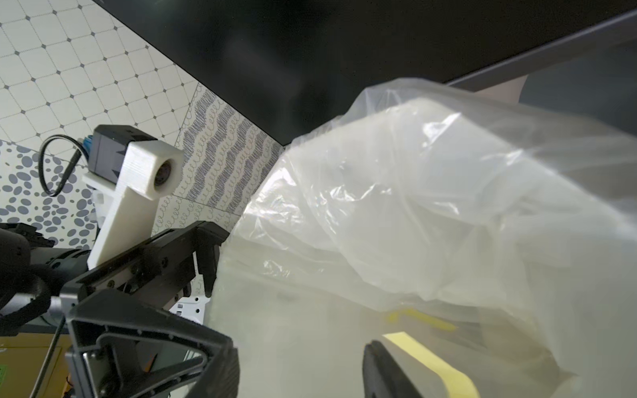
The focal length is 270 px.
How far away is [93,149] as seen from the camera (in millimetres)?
155

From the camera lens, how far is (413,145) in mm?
122

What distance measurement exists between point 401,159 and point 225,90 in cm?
22.9

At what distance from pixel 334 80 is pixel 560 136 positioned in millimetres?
177

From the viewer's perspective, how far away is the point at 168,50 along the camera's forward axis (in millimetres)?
255

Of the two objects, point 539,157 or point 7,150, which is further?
point 7,150

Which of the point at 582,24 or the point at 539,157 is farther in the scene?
the point at 582,24

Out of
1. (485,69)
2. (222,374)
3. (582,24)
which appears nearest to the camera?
(222,374)

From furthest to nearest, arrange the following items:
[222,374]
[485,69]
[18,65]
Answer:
[18,65]
[485,69]
[222,374]

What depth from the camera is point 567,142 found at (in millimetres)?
81

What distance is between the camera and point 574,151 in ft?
0.26

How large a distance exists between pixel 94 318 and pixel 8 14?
25.06 inches

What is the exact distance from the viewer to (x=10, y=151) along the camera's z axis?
1.547 ft

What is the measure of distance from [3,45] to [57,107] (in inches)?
4.27

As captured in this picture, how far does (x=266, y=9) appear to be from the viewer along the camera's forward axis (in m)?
0.19

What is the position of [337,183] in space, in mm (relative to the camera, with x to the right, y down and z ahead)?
(10, -8, 158)

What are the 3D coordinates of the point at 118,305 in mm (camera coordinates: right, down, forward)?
(-107, 53, 133)

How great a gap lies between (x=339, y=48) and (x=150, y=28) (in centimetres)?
17.5

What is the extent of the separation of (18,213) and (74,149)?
162 mm

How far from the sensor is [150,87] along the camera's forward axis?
580 mm

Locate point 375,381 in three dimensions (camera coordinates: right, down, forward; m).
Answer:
(0.017, 0.053, 0.083)

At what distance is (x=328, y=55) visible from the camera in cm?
21.2

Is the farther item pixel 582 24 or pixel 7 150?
pixel 7 150
